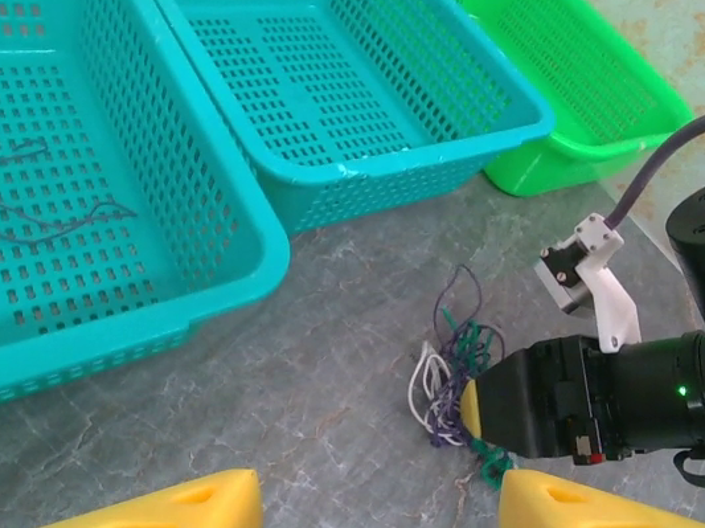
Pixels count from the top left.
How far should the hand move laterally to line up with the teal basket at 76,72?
23.8 centimetres left to line up with the teal basket at 76,72.
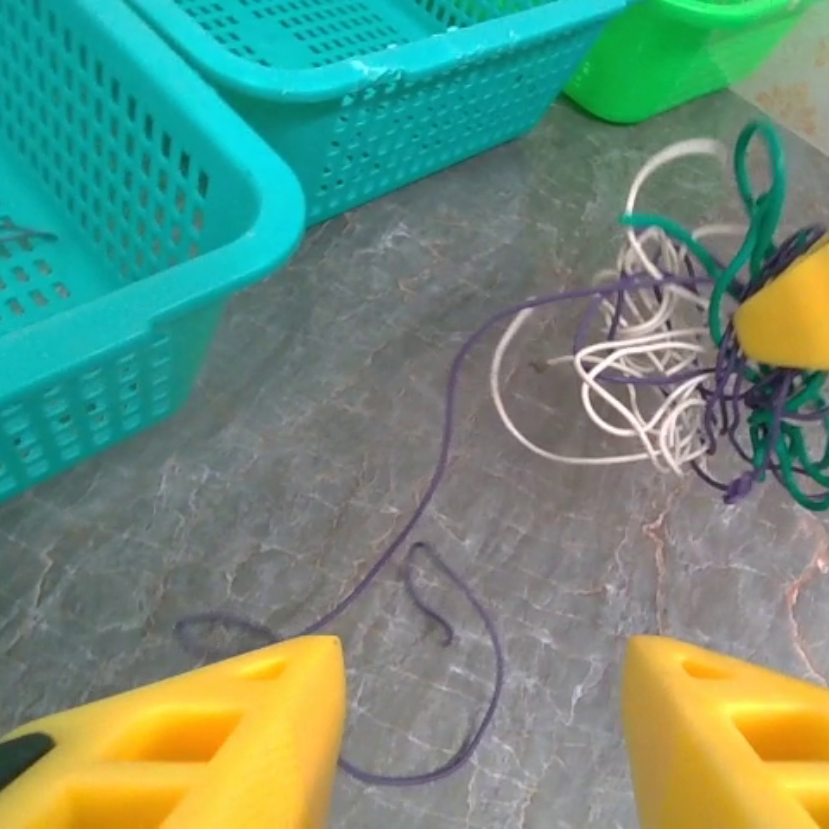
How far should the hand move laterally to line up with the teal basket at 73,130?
15.6 centimetres left to line up with the teal basket at 73,130.
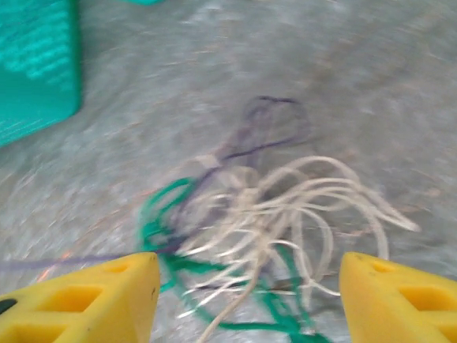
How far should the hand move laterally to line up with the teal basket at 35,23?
15.8 centimetres left to line up with the teal basket at 35,23.
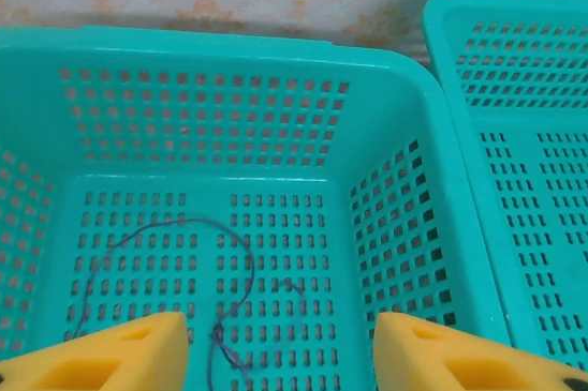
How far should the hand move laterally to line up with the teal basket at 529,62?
19.1 centimetres right to line up with the teal basket at 529,62.
